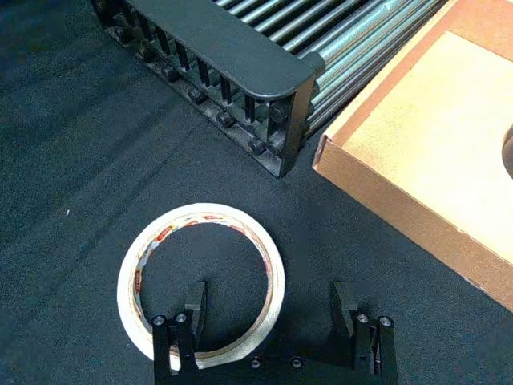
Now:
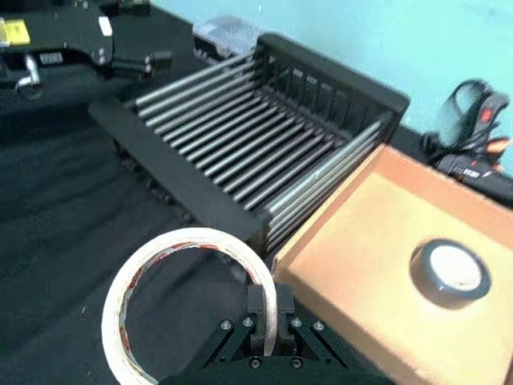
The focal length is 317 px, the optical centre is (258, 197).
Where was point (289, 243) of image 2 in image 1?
[344, 115]
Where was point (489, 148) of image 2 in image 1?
out of view
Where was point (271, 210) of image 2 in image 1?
[323, 55]
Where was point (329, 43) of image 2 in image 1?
out of view
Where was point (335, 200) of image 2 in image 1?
[405, 58]
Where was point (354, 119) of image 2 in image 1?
out of view
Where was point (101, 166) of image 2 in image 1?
[76, 38]
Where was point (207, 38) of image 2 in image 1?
out of view
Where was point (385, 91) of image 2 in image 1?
out of view
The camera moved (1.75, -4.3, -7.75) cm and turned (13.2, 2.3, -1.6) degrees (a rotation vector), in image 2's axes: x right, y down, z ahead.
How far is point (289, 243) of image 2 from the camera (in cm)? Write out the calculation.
Match in image 1: (344, 115)
Lens distortion: small
Without the rotation = (344, 115) rotated by (-13.2, -2.3, 1.6) degrees = (329, 192)
Parallax in y = 192 - 243 = -51 px
Pixels from centre = 192 - 197 = -5 px
Depth = (focal length * move down - pixels from centre * move ahead) / parallax = (317 * (-4.3) - (-5) * (-7.75)) / (-51) = (-1363.1 - 38.75) / (-51) = -1401.85 / (-51) = 27.5 cm
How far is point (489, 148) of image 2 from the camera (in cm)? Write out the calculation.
Match in image 1: out of view, so can't triangulate
Depth by eye ≈ 35.3 cm
